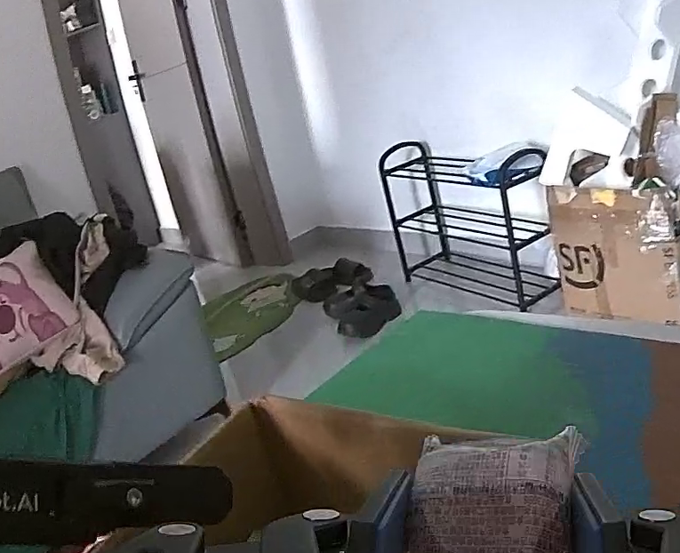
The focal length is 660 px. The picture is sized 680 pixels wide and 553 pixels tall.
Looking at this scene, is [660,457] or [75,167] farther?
[75,167]

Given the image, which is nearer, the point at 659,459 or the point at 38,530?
the point at 38,530

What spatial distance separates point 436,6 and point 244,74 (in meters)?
0.994

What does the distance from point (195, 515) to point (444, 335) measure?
390 millimetres

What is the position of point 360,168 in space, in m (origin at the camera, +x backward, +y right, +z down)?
(-2.748, 0.077, -0.447)

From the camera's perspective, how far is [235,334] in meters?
2.448

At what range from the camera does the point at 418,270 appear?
2.533 m

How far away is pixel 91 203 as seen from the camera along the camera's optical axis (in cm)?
237.5

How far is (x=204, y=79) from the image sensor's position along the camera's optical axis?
2.880 metres

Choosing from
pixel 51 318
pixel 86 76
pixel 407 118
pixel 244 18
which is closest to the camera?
pixel 51 318

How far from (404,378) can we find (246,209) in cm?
263.4

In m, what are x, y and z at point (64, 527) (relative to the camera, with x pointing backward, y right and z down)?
(-0.139, -0.068, 0.056)

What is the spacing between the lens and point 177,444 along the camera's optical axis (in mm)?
1775

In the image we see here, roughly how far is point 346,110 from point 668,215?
147.3cm

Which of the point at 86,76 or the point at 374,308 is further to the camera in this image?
the point at 86,76

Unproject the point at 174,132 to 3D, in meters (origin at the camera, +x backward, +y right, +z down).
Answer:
(-3.200, -0.842, -0.713)

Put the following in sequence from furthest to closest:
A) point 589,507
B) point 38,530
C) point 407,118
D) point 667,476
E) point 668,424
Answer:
point 407,118 > point 668,424 > point 667,476 > point 38,530 > point 589,507

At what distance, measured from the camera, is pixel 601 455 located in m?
0.352

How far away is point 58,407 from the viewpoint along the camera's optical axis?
4.785 feet

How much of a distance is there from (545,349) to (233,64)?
256.2 cm

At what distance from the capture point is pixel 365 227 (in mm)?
2867

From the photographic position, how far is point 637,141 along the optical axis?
1.611 metres

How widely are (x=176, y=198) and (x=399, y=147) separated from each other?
4.978 feet
